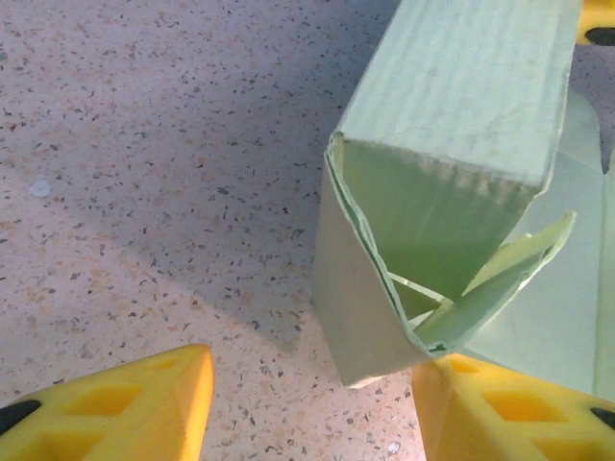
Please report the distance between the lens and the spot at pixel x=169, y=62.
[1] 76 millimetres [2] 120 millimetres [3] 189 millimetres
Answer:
3
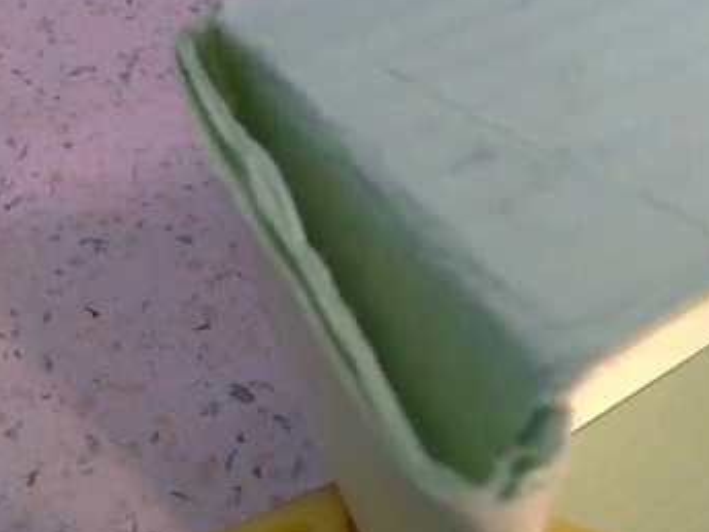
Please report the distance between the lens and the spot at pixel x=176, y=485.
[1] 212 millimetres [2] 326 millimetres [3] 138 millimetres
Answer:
3
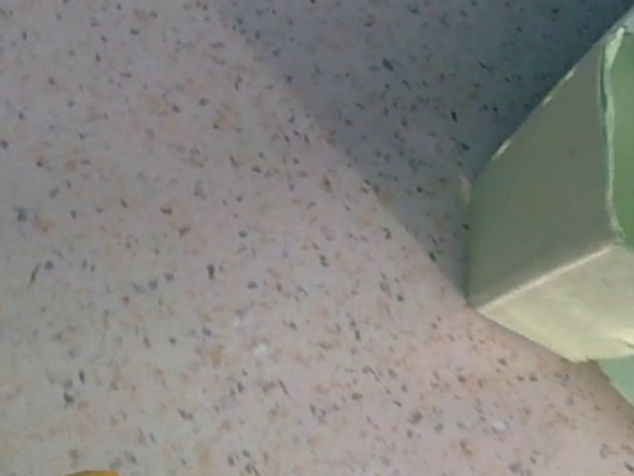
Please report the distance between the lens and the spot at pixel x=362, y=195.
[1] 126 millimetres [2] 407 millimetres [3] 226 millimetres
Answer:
3
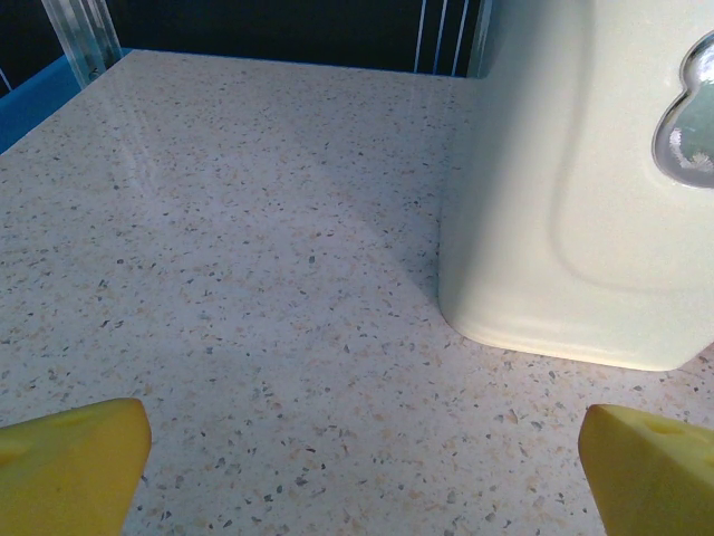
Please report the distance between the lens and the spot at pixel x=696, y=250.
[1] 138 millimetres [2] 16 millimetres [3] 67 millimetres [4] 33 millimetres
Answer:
1
